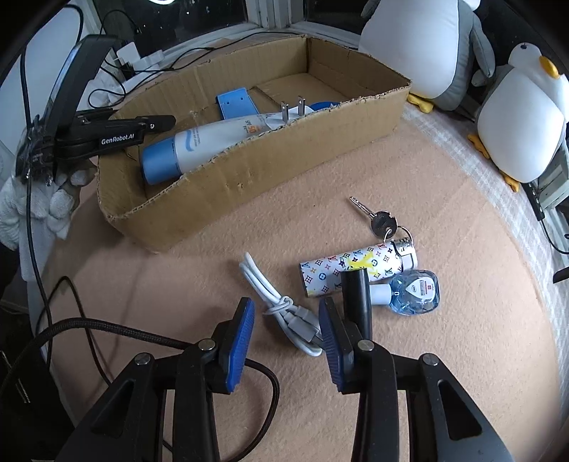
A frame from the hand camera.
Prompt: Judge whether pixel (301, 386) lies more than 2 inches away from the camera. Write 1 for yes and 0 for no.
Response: 1

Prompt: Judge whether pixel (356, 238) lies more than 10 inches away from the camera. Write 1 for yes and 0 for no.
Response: 0

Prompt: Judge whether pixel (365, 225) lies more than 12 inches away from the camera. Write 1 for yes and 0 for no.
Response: 0

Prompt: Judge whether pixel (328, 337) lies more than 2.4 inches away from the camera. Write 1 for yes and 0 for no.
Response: 1

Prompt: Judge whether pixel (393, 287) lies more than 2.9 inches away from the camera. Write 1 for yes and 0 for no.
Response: 1

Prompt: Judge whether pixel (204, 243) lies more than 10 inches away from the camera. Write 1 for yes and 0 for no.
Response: 0

